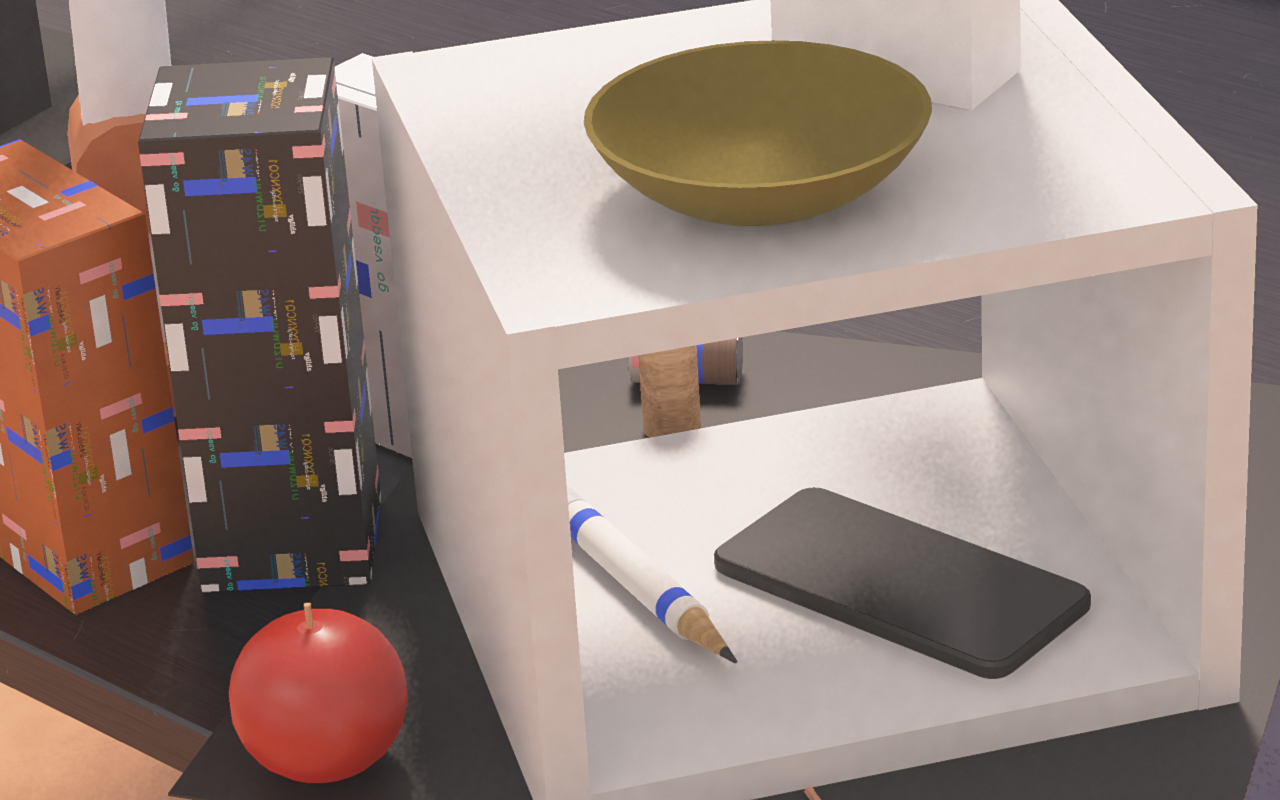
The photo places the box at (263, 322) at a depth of 1.4m.
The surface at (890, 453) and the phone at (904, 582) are 0.1m apart.
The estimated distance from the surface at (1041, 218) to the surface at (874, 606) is 0.2m.
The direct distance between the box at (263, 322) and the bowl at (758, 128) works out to 0.2m.
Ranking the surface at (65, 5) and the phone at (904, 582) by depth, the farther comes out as the surface at (65, 5).
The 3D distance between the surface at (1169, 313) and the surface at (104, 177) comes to 0.5m.
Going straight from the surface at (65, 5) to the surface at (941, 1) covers 0.9m.
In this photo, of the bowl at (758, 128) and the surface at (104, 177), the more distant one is the surface at (104, 177).
